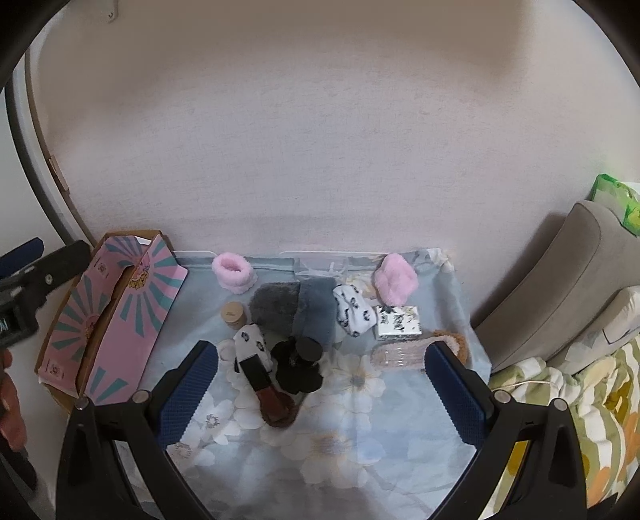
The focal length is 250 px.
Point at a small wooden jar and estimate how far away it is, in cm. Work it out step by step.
Position in the image: (233, 314)
Edges: (225, 323), (244, 305)
Apparent span = sqrt((244 - 225)^2 + (323 - 305)^2) = 26 px
Actual span: about 3.0 cm
Distance = focal length * actual span / apparent span = 250 * 3.0 / 26 = 28.8 cm
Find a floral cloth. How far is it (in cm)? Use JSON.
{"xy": [352, 452], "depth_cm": 17.6}
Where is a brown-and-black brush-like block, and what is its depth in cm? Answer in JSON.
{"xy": [266, 388], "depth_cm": 21.6}
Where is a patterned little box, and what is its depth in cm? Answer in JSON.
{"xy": [399, 322], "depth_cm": 25.9}
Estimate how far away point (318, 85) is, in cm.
17.1
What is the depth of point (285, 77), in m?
0.166
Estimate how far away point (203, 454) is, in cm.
16.9
